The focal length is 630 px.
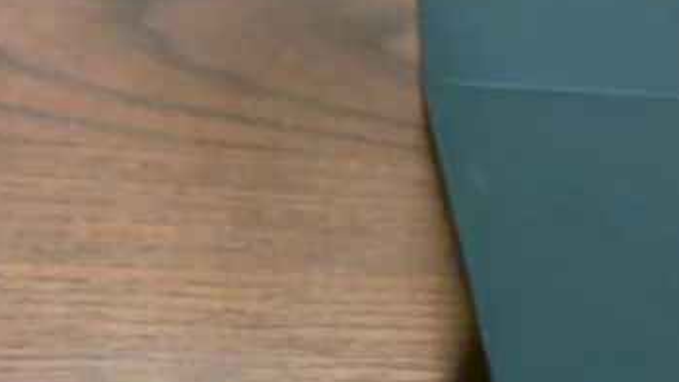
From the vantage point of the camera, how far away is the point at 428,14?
1.053 feet

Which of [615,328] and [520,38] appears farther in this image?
[520,38]

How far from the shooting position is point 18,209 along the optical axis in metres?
0.272

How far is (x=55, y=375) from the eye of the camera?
262 millimetres

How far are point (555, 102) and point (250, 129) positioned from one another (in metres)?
0.155

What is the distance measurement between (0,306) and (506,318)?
20.0 cm

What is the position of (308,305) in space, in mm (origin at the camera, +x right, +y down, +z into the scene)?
(-13, 51, 284)

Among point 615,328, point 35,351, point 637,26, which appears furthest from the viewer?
point 637,26

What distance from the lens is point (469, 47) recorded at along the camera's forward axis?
1.056 feet

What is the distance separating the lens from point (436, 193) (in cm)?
30.4

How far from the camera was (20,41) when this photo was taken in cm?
28.4

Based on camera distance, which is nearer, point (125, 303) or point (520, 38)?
point (125, 303)

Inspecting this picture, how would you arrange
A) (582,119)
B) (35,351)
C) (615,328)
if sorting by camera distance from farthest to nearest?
(582,119) > (35,351) > (615,328)

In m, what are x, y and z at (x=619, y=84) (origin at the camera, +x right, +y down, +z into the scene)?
(0.153, -0.058, 0.332)

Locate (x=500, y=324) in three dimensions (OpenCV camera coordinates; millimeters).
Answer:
(62, 51, 234)

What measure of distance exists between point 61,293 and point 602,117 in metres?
0.266

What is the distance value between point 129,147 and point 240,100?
52 mm

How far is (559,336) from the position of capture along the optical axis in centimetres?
23.4

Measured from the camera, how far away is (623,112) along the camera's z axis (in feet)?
1.055

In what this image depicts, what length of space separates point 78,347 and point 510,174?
7.78 inches

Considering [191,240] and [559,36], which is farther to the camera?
[559,36]

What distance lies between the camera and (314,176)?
0.295 m

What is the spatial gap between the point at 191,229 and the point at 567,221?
16.4 centimetres
